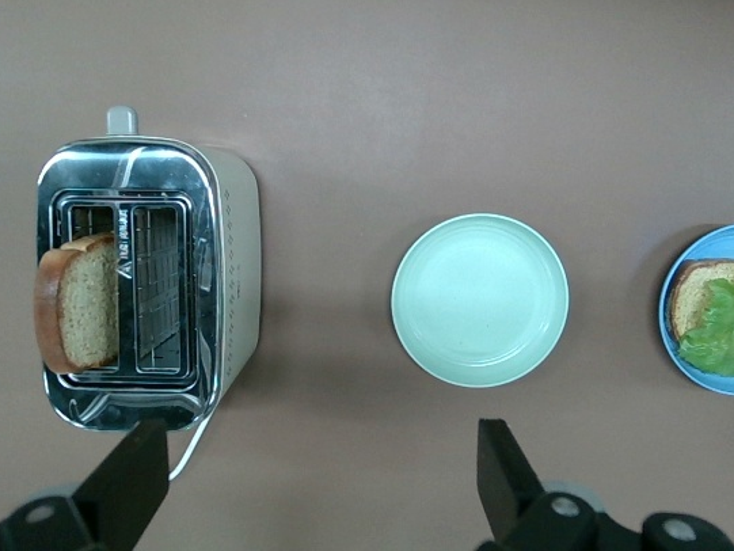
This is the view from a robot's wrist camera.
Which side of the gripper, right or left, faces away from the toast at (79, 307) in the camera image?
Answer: right
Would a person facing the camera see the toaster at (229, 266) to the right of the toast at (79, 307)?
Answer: no
